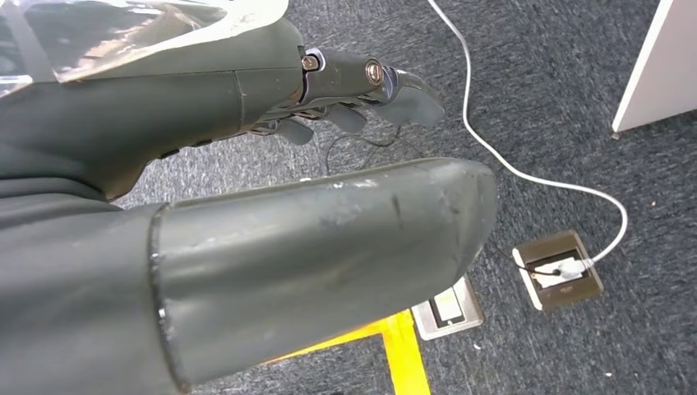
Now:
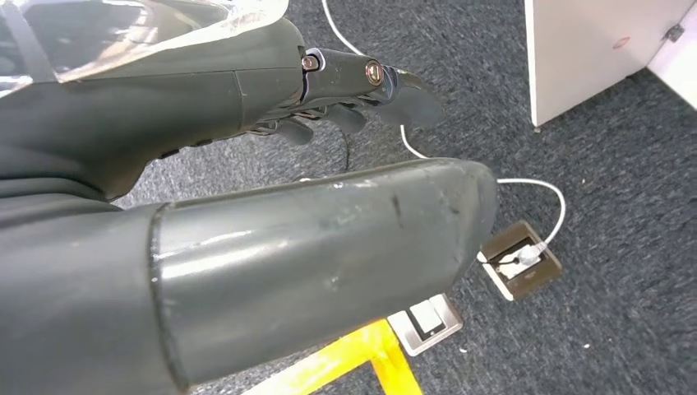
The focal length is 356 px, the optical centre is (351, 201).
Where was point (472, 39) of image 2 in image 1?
[566, 17]
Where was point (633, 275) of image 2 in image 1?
[681, 316]
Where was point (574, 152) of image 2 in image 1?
[651, 169]
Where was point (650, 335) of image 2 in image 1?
[682, 381]
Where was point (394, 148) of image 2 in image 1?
[452, 124]
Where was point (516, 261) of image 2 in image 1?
[557, 273]
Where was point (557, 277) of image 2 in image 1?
[595, 298]
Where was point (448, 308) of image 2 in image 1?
[471, 301]
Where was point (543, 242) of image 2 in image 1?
[591, 259]
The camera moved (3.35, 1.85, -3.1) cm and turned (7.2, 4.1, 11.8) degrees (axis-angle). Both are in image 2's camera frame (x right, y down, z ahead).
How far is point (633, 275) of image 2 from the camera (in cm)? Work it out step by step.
Match in image 1: (681, 316)
Lens distortion: small
Corrected for the turn = (681, 316) rotated by (-7.2, -4.1, -11.8) degrees = (667, 291)
Disparity in x = 667 − 633 = 34 px
Pixels from centre = 667 − 351 = 316 px
Depth = (focal length × move right − pixels from centre × move ahead) / disparity = (356 × 3.35 − 316 × (-3.1)) / 34 = (1192.6 − (-979.6)) / 34 = 2172.2 / 34 = 63.9 cm
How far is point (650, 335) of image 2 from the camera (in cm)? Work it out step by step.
Match in image 1: (682, 381)
Lens distortion: small
Corrected for the turn = (682, 381) rotated by (-7.2, -4.1, -11.8) degrees = (688, 355)
Disparity in x = 688 − 650 = 38 px
Pixels from centre = 688 − 351 = 337 px
Depth = (focal length × move right − pixels from centre × move ahead) / disparity = (356 × 3.35 − 337 × (-3.1)) / 38 = (1192.6 − (-1044.7)) / 38 = 2237.3 / 38 = 58.9 cm
